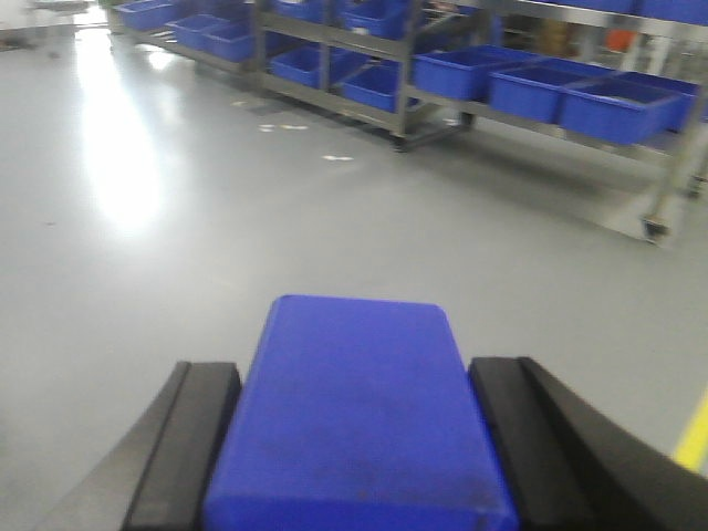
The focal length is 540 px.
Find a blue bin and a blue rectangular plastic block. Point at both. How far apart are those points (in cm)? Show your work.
Blue bin: at (615, 111), depth ≈ 223.2 cm
Blue rectangular plastic block: at (357, 434), depth ≈ 8.8 cm
Offset across the image ≈ 120.9 cm
Depth offset = 223.2 - 8.8 = 214.4 cm
Distance = √(offset across the image² + depth offset²) = √(120.9² + 214.4²) = 246.1 cm
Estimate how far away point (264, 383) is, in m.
0.099
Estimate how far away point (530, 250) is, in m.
2.237
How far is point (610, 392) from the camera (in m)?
1.541
